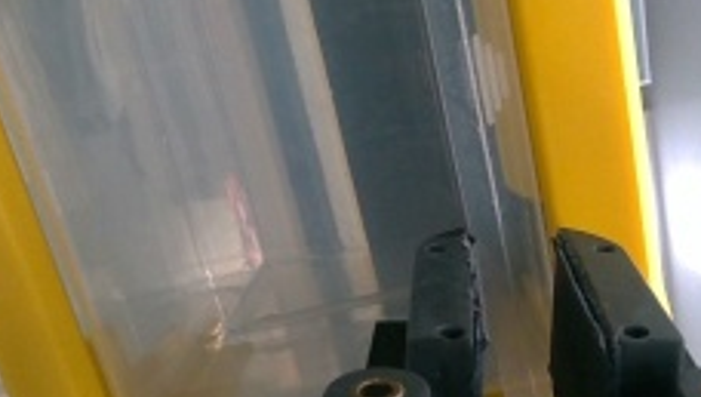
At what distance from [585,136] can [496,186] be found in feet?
0.06

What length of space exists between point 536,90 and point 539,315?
0.110 feet

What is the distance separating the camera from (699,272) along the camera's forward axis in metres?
2.51

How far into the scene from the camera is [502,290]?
93 millimetres

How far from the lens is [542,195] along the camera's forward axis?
0.09 meters

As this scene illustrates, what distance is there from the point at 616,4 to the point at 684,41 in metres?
2.73

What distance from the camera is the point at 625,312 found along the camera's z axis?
0.07 metres

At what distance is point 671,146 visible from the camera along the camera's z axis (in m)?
2.57

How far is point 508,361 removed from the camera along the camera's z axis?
0.09 metres

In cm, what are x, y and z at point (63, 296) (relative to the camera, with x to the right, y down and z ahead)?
(-4.1, 1.4, 10.3)

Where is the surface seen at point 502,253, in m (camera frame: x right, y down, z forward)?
(0.022, 0.008, 0.093)

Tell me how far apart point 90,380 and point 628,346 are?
0.08 metres

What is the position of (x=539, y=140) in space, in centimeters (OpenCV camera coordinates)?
(2.9, -0.9, 10.0)

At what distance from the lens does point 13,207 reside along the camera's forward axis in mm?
98

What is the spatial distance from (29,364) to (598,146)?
88 mm

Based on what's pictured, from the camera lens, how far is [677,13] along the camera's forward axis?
8.054ft

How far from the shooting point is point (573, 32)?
0.316 feet
